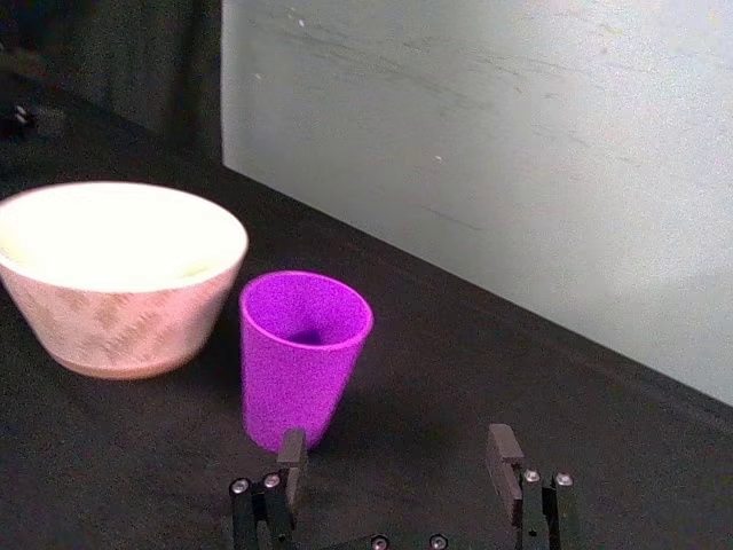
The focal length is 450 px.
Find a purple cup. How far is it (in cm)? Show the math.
Pixel: (306, 323)
Opposite edges: (305, 272), (310, 447)
Apparent size = sqrt((310 - 305)^2 + (447 - 272)^2) = 175 px
Real size: about 9.6 cm
Distance = focal length * real size / apparent size = 450 * 9.6 / 175 = 24.7 cm
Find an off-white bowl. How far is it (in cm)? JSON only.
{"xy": [118, 272], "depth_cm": 31.5}
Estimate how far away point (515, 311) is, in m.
0.44
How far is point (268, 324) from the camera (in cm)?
24.9
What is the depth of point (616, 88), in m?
0.60
